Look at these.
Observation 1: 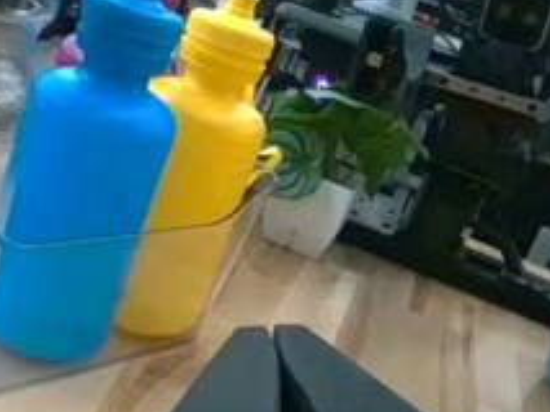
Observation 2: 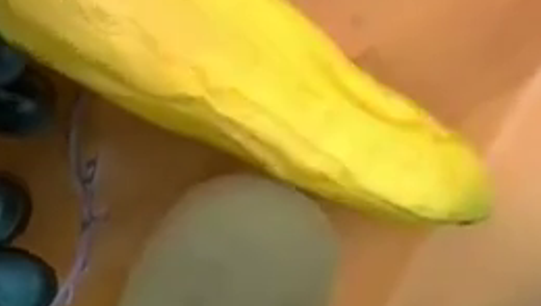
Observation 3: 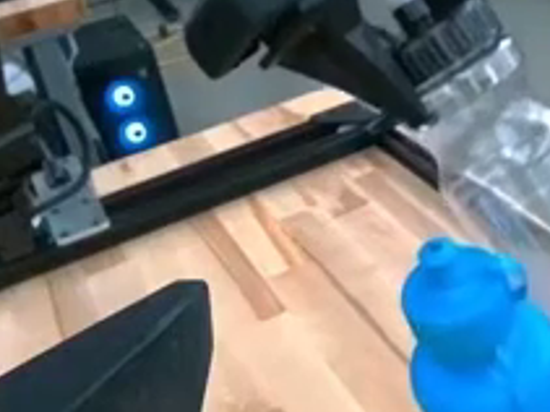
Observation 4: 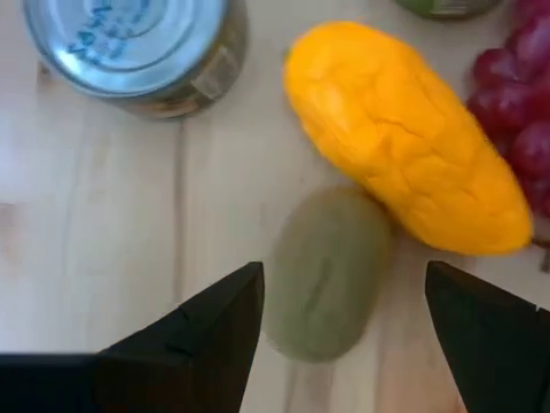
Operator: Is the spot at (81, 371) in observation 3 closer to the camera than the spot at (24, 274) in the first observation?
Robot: Yes.
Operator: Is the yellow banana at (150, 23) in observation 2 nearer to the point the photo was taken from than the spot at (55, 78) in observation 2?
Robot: Yes.
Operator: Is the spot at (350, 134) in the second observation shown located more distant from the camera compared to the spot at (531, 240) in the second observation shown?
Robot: No.
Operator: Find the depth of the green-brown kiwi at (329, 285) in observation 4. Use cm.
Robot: 14.2 centimetres.
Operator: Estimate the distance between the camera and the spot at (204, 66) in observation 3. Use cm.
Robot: 37.5 centimetres.
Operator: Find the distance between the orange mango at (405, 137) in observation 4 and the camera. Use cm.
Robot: 12.1 centimetres.
